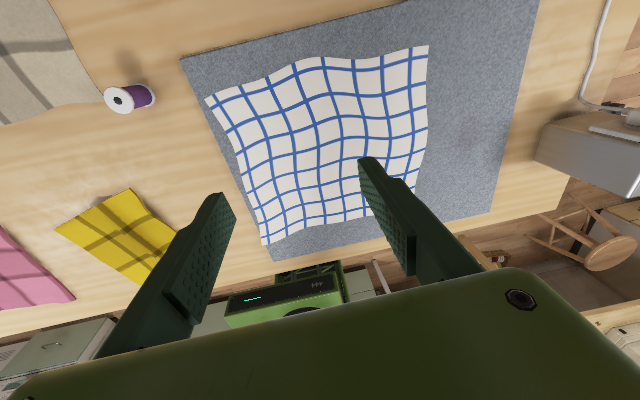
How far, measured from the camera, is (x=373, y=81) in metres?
0.36

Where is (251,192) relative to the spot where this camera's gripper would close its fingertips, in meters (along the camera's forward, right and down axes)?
(0.290, -0.114, -0.006)

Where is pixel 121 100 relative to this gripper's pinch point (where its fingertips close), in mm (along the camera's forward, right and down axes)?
(145, -236, -119)

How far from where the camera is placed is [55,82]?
1.054 ft

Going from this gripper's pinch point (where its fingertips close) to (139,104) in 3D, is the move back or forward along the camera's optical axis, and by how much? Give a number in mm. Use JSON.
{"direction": "forward", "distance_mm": 168}

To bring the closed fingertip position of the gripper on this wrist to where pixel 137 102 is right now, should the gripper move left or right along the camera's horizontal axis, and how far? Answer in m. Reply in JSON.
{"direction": "left", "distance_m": 0.229}

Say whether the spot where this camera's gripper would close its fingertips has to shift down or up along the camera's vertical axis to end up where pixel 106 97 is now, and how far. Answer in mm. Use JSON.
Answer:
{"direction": "up", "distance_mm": 121}

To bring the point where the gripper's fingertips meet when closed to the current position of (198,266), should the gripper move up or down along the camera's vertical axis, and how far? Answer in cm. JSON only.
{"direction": "down", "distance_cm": 3.6}

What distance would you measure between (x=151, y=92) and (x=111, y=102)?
0.06 meters

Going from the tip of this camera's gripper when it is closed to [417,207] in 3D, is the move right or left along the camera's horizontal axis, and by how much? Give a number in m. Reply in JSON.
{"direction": "right", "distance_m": 0.053}

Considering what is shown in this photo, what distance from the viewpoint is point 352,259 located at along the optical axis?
1865 millimetres

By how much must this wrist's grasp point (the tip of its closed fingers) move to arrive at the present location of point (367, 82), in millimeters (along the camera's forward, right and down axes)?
(211, 91, -176)

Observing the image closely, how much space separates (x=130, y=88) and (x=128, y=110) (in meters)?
0.03

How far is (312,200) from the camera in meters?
0.46

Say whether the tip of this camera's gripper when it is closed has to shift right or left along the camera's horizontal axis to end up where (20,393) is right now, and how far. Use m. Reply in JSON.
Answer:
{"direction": "left", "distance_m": 0.043}

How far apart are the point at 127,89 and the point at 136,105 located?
0.065 ft

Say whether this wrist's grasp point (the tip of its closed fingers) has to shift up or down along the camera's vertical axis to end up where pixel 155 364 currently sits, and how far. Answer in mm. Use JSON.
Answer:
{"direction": "down", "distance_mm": 40}

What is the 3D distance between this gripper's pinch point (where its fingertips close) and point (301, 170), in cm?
28.2

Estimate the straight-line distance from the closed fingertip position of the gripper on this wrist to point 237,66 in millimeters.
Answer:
279

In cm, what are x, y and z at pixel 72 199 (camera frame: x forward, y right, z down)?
(41.5, -45.0, -0.1)
